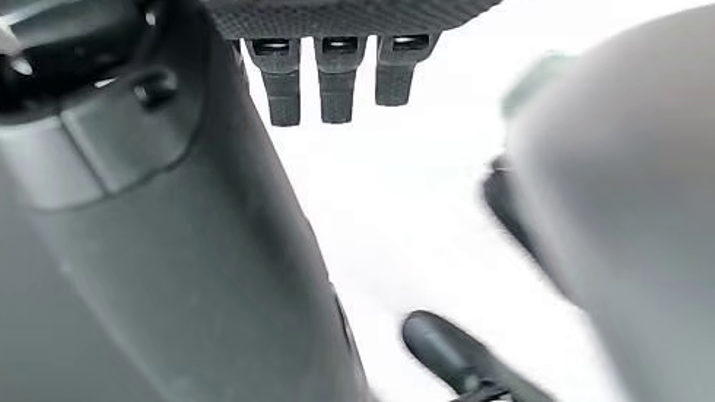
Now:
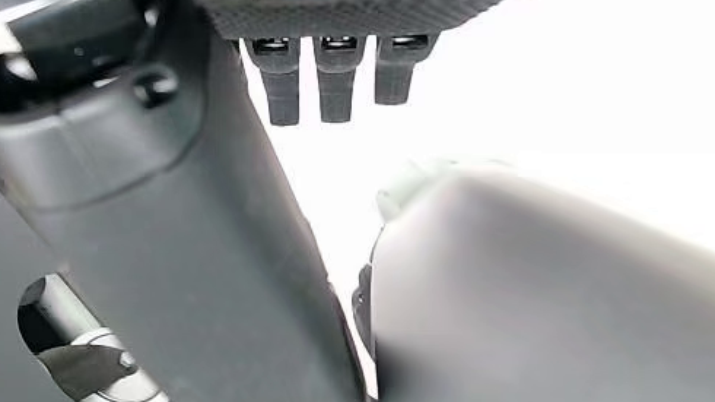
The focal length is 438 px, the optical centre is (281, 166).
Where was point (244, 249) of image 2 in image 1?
moved
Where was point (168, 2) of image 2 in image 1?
on the gripper
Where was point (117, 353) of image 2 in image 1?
hidden
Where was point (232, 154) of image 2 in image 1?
on the gripper
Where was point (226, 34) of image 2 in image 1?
on the gripper
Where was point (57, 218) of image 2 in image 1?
on the gripper
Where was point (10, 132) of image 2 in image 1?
on the gripper
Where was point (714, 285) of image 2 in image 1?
out of view
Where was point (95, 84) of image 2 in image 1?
on the gripper
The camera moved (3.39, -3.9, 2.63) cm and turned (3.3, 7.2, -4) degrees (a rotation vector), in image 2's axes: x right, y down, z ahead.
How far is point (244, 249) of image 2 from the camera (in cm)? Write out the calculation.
Same point in image 1: it moved, so can't triangulate
Depth by eye ≈ 6.8 cm
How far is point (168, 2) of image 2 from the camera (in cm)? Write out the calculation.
Same point in image 1: it moves with the camera, so can't triangulate
Depth by eye ≈ 6.2 cm
